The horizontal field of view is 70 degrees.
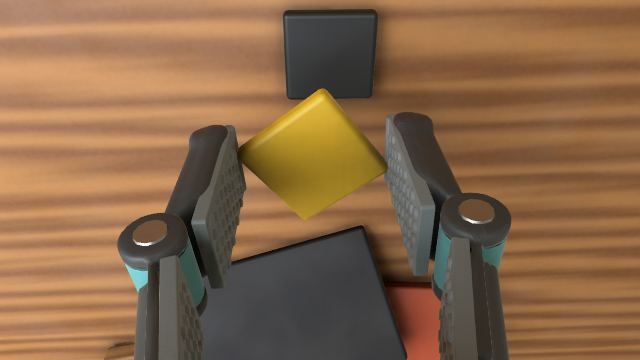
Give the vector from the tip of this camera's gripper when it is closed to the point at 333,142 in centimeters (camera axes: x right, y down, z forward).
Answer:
(0.6, -1.0, 0.2)

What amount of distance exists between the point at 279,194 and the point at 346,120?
0.034m

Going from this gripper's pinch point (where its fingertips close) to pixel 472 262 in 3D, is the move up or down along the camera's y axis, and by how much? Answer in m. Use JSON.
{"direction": "down", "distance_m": 0.017}

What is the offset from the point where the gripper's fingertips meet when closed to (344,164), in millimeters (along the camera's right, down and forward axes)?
(9, -4, 7)

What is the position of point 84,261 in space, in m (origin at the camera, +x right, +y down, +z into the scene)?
(-0.126, 0.043, 0.246)

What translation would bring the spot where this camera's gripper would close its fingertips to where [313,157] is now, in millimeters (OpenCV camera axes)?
(0, -6, 5)

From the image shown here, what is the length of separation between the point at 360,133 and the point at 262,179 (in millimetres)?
34

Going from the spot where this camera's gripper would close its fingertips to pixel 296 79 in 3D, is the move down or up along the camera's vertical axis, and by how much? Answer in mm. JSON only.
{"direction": "up", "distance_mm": 39}

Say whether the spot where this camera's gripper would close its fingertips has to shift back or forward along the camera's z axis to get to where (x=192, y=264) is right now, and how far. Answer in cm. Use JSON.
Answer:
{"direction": "back", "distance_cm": 2.9}

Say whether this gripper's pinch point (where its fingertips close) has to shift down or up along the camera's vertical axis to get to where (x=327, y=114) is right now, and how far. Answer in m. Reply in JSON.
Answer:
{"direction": "up", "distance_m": 0.018}

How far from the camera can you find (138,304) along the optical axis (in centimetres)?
9.8

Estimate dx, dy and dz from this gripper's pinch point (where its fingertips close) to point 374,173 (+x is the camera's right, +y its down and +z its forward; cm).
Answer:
(1.9, -0.1, 1.0)

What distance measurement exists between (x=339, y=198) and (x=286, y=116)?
0.111 feet

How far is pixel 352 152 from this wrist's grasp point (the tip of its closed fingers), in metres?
0.015

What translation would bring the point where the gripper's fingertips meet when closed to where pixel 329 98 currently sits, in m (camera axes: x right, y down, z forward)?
(0.005, -0.022, -0.005)

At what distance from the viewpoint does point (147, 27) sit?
0.566ft

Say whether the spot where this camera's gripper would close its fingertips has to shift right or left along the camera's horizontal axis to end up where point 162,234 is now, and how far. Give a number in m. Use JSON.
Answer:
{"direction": "left", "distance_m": 0.033}

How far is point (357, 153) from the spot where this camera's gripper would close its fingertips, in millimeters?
16

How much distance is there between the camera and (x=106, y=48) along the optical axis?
177mm

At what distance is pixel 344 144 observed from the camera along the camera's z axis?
0.139 m
